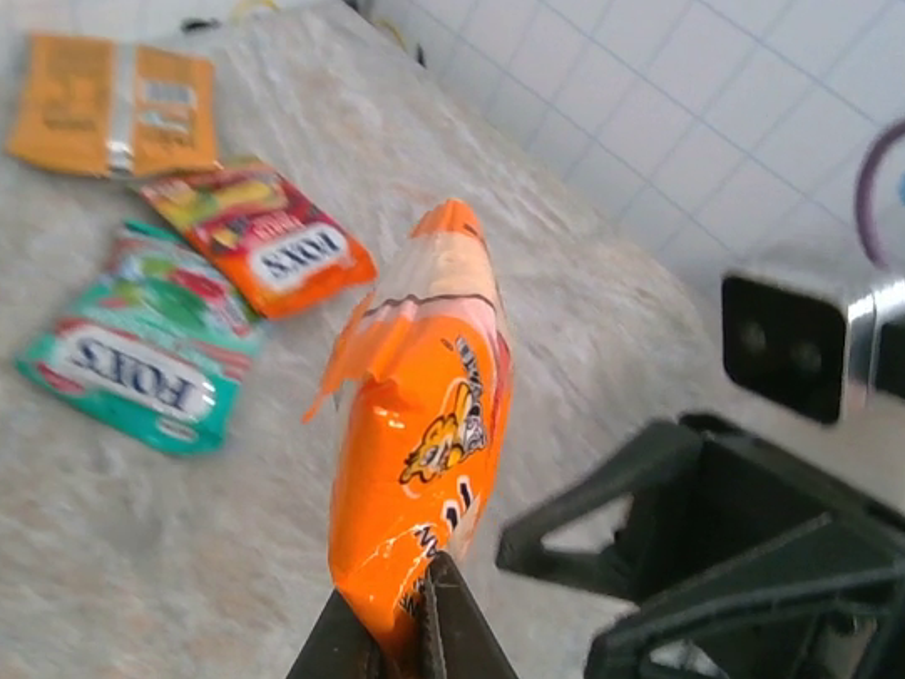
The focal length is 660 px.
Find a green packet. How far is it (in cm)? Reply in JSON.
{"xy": [153, 350], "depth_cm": 42.3}
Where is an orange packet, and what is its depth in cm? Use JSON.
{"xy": [109, 107], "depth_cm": 53.3}
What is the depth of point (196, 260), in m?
0.477
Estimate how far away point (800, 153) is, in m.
0.633
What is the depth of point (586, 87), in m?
0.739
